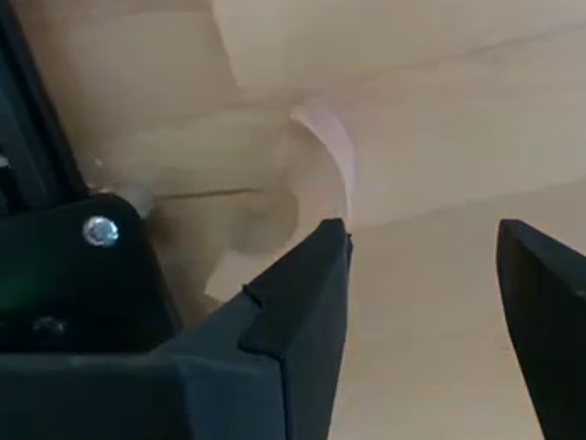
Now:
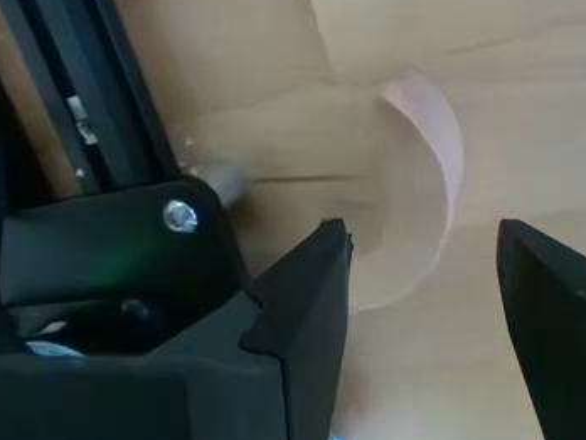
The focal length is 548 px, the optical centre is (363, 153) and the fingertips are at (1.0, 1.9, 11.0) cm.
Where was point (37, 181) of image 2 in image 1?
out of view
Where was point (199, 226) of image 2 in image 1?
[119, 240]
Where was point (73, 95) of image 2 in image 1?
out of view
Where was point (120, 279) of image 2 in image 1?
[33, 297]
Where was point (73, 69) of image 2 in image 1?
out of view
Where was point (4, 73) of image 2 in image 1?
out of view
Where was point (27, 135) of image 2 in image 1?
out of view
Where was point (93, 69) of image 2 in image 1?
[6, 94]
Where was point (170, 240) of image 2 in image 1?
[89, 255]
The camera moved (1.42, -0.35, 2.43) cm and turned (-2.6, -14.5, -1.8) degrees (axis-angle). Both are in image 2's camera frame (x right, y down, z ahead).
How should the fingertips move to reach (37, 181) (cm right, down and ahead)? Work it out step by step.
In image 1: out of view, so can't triangulate
Estimated depth ≈ 17.2 cm
Right of the camera = (x - centre x) × depth / focal length = (37 - 363) × 17.2 / 548 = -10.2 cm
Down from the camera = (y - centre y) × depth / focal length = (181 - 153) × 17.2 / 548 = 0.9 cm
Offset = (right, down, depth) - fingertips = (-10.2, 0.9, 17.2) - (1.0, 1.9, 11.0) = (-11.2, -1.0, 6.2) cm
Between the fingers? no
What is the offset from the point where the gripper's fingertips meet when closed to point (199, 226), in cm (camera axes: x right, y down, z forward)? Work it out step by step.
In image 1: (119, 240)
Lens distortion: small
Corrected for the turn = (119, 240) rotated by (2.6, 14.5, 1.8) degrees = (270, 204)
Disparity in x = 270 - 199 = 71 px
Pixels from centre = 270 - 363 = -93 px
Depth = (focal length × move right - pixels from centre × move ahead) / disparity = (548 × 1.42 - (-93) × 2.43) / 71 = (778.16 - (-225.99)) / 71 = 1004.15 / 71 = 14.1 cm
Right of the camera = (x - centre x) × depth / focal length = (199 - 363) × 14.1 / 548 = -4.2 cm
Down from the camera = (y - centre y) × depth / focal length = (226 - 153) × 14.1 / 548 = 1.9 cm
Offset = (right, down, depth) - fingertips = (-4.2, 1.9, 14.1) - (1.0, 1.9, 11.0) = (-5.2, 0.0, 3.1) cm
Between the fingers? no
